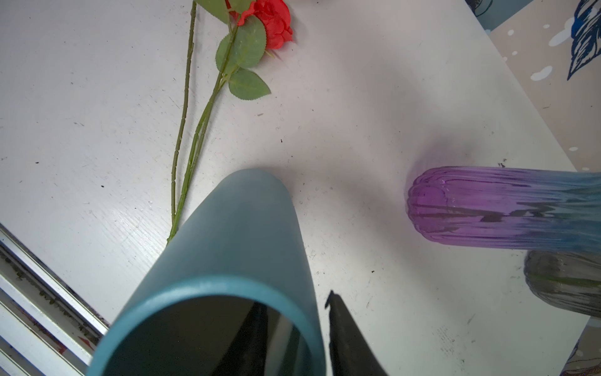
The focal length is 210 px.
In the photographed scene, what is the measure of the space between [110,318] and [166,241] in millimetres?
95

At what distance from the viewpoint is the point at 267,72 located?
294 millimetres

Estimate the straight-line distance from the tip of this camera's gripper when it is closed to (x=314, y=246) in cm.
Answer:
20.5

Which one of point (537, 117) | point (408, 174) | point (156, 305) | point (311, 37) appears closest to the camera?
point (156, 305)

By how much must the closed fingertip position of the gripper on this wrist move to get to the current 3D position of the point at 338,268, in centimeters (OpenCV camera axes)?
(5.6, 6.2, 20.8)

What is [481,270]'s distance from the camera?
35.8cm

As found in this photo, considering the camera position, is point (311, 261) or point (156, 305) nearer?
point (156, 305)

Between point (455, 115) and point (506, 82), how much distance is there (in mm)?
140

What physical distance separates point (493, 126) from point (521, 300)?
0.970 feet

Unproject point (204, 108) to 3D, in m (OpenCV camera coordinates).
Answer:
(-0.123, -0.092, 0.273)

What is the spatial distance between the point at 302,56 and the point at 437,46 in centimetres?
24.4

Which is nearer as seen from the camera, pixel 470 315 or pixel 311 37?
pixel 311 37

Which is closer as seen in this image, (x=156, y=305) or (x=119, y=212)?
(x=156, y=305)

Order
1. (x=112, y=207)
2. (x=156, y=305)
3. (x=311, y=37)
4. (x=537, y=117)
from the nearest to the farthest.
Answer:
(x=156, y=305) → (x=112, y=207) → (x=311, y=37) → (x=537, y=117)

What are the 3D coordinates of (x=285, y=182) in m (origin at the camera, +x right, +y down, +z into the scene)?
(-0.019, -0.003, 0.291)

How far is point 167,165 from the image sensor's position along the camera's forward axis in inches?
10.25

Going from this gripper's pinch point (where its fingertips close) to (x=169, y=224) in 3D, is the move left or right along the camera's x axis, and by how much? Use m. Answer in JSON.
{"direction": "left", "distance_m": 0.158}

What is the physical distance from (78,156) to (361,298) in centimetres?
39.6

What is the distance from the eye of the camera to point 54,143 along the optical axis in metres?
0.236

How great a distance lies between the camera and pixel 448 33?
0.368m

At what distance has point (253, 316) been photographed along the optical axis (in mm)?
78

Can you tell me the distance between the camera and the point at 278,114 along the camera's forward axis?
294 mm

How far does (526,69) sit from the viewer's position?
392 millimetres

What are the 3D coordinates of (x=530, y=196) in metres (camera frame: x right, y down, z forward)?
(0.213, 0.010, 0.194)

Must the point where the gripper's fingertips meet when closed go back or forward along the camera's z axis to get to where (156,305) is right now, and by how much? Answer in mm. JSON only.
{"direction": "back", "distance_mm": 23}

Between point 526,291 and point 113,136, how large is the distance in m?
0.682

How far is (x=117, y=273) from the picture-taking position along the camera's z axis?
0.799 ft
